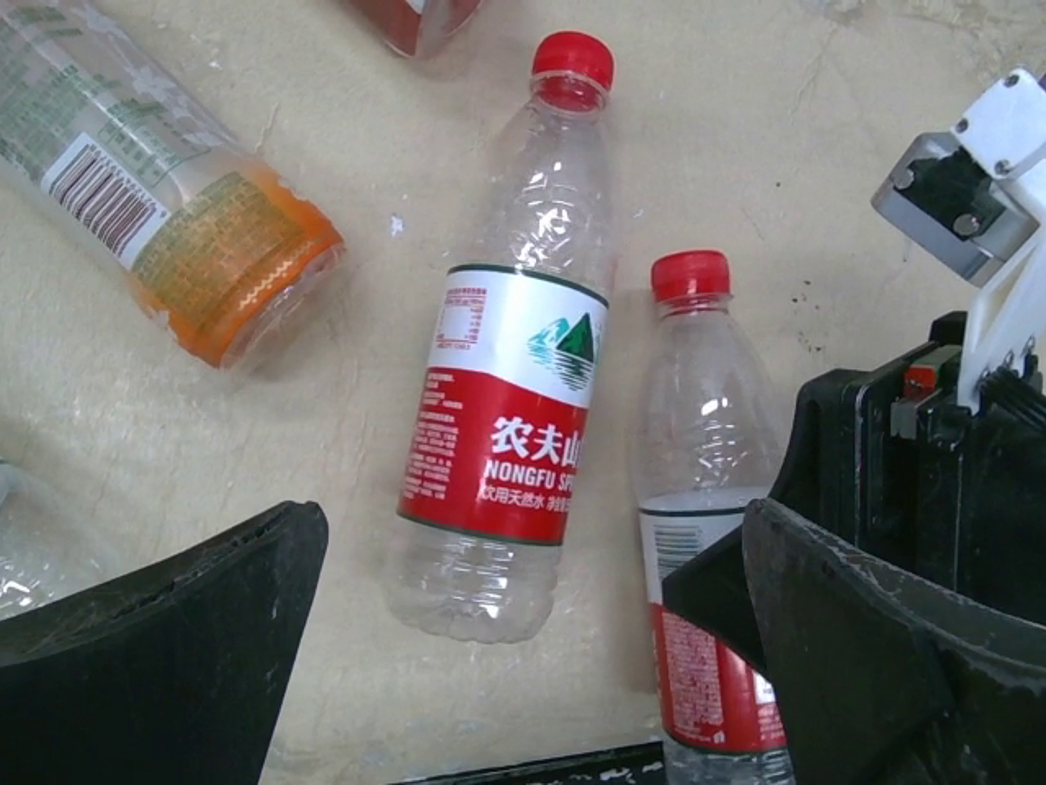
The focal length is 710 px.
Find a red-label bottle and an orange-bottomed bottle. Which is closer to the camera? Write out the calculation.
Red-label bottle: at (504, 429), depth ≈ 23.8 cm
Orange-bottomed bottle: at (107, 172), depth ≈ 20.5 cm
Depths: 20.5 < 23.8
Closer: orange-bottomed bottle
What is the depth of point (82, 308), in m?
0.255
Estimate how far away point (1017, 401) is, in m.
0.179
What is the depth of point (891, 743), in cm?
8.4
